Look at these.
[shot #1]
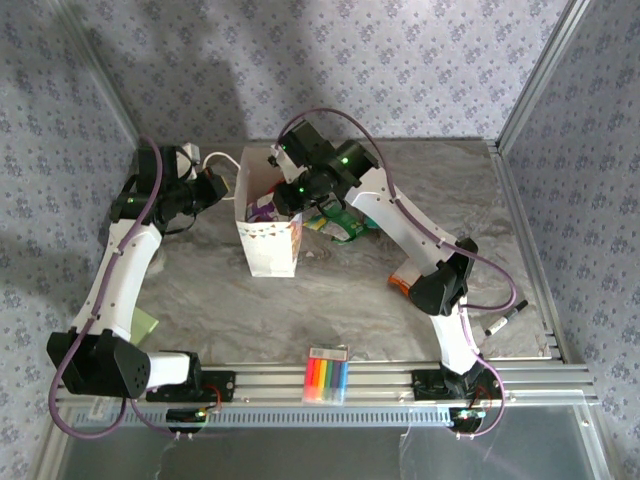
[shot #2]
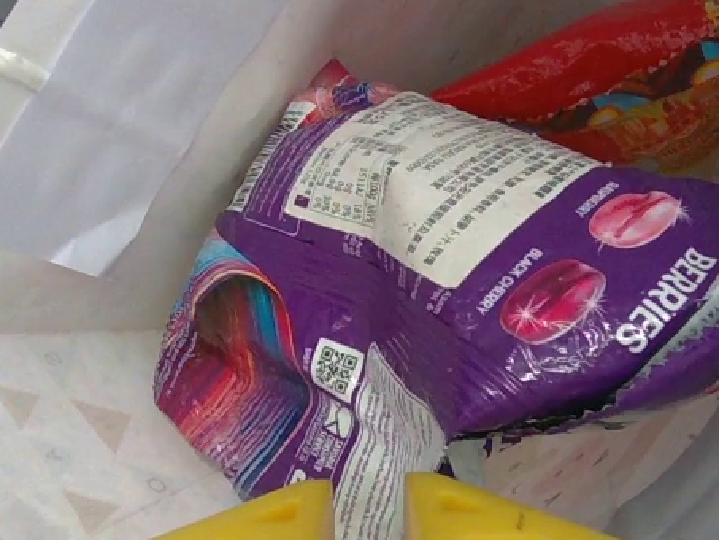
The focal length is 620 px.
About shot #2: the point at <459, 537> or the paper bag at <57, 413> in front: the point at <459, 537>
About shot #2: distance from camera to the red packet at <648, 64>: 15.7 centimetres
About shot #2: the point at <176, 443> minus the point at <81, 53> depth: 3.8 centimetres
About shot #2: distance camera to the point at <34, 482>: 12.2 centimetres
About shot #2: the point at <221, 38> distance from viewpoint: 14.4 centimetres
